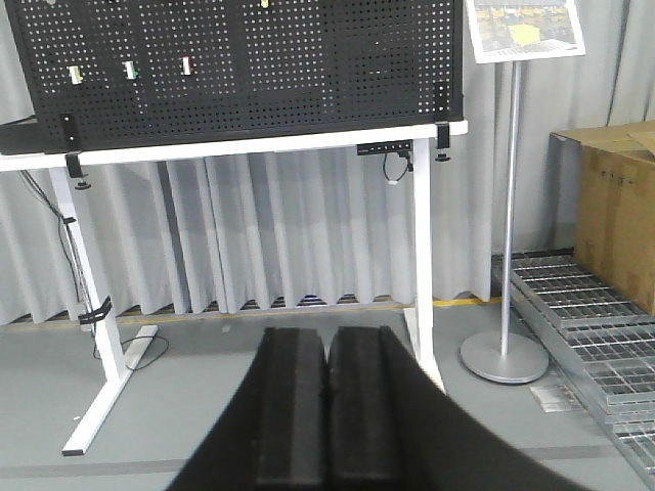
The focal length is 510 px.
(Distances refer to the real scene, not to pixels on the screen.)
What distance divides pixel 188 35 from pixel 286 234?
99.4 centimetres

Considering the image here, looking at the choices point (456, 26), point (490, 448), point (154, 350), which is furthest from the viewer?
point (154, 350)

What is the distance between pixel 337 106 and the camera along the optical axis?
46.41 inches

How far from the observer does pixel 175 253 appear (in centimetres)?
203.4

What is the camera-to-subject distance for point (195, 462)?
0.07 m

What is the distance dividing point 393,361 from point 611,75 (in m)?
2.19

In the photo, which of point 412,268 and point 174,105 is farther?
point 412,268

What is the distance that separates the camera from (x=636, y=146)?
5.387 ft

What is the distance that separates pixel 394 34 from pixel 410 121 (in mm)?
195

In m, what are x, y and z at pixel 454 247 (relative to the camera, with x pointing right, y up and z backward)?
(0.507, -0.066, -2.027)

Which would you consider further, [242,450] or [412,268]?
[412,268]

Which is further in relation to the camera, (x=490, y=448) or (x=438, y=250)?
(x=438, y=250)

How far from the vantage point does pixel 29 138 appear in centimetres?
123.5

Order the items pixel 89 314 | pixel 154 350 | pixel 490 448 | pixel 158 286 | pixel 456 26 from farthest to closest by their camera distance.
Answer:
pixel 158 286, pixel 154 350, pixel 89 314, pixel 456 26, pixel 490 448

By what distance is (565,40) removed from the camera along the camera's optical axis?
1.32m

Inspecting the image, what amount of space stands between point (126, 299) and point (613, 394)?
5.943 feet

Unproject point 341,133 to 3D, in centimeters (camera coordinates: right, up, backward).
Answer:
(3.2, 22.6, -118.4)

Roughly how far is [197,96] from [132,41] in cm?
17.5

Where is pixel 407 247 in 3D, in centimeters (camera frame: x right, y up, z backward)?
(31.7, -6.6, -200.9)

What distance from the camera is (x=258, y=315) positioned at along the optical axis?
210.3 centimetres

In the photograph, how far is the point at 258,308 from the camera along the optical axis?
2117mm

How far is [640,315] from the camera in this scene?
4.988 feet

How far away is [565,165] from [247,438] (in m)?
2.24
